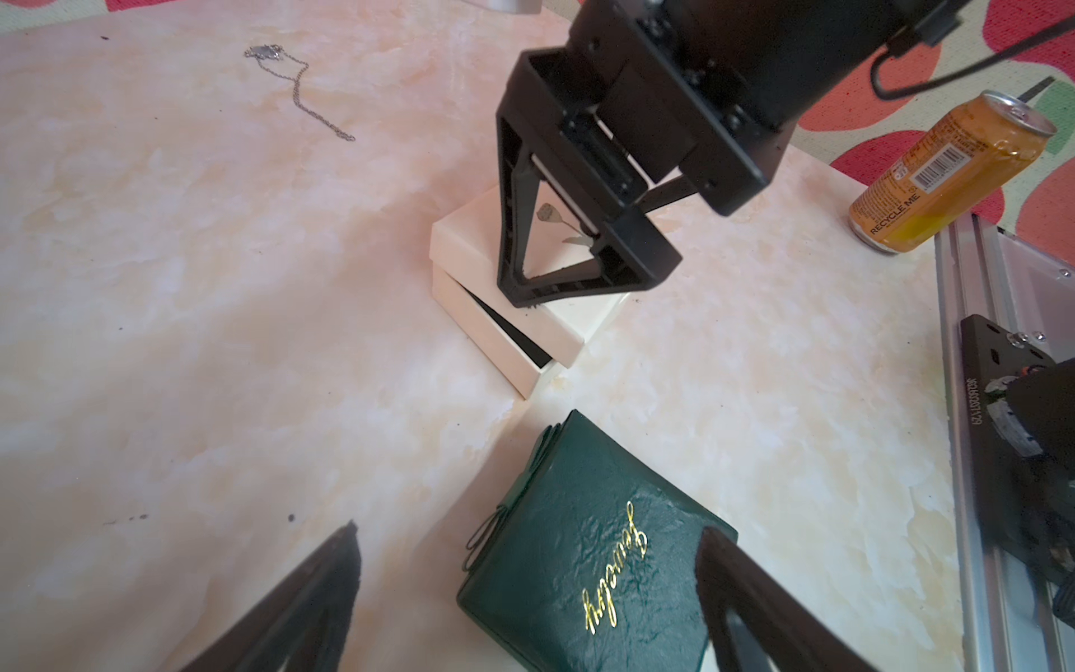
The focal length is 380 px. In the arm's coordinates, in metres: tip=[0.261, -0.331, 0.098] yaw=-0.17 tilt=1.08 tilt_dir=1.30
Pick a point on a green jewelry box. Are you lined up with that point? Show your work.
Green jewelry box: pixel (576, 589)
Going straight down, the gripper lands at: (503, 560)
Error right in the picture: about 0.028 m
Error up in the picture: about -0.008 m
Picture right, in the arm's axes = (cos(yaw), sin(yaw)) = (cos(-0.17), sin(-0.17)) = (0.986, -0.169)
Picture up, in the arm's axes = (-sin(yaw), cos(yaw)) = (0.169, 0.986)
Move = error right * picture right + error up * picture up = 0.028 * (0.986, -0.169) + (-0.008) * (0.169, 0.986) = (0.026, -0.013) m
Goal = tip + move = (0.261, -0.331) + (0.026, -0.013) = (0.287, -0.344) m
Distance to move = sqrt(0.026^2 + (-0.013)^2) = 0.029 m
Lined up (within 0.02 m)? 0.029 >= 0.02, so no
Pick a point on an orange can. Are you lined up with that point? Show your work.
Orange can: pixel (946, 157)
Going straight down, the gripper lands at: (503, 560)
Error right in the picture: about 0.335 m
Error up in the picture: about 0.257 m
Picture right, in the arm's axes = (cos(yaw), sin(yaw)) = (cos(-0.17), sin(-0.17)) = (0.986, -0.169)
Picture up, in the arm's axes = (-sin(yaw), cos(yaw)) = (0.169, 0.986)
Move = error right * picture right + error up * picture up = 0.335 * (0.986, -0.169) + 0.257 * (0.169, 0.986) = (0.374, 0.197) m
Goal = tip + move = (0.261, -0.331) + (0.374, 0.197) = (0.635, -0.134) m
Distance to move = sqrt(0.374^2 + 0.197^2) = 0.423 m
Lined up (within 0.02 m)? 0.423 >= 0.02, so no
